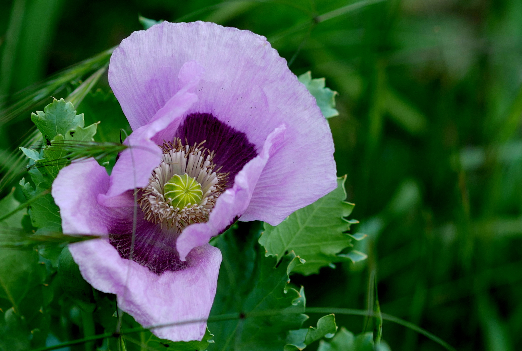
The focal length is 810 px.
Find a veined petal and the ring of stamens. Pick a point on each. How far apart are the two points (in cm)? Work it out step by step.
Veined petal: pixel (234, 103), depth ≈ 26.5 cm
Ring of stamens: pixel (184, 172), depth ≈ 28.0 cm
Gap across the image ≈ 2.9 cm
Depth gap = 28.0 − 26.5 = 1.5 cm
Distance = √(gap across the image² + depth gap²) = √(2.9² + 1.5²) = 3.3 cm
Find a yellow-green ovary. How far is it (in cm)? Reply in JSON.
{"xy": [182, 191], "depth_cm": 26.8}
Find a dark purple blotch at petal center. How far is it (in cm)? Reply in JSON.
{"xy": [218, 142], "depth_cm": 28.1}
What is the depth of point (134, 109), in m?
0.258
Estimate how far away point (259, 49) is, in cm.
25.3
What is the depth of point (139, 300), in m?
0.225
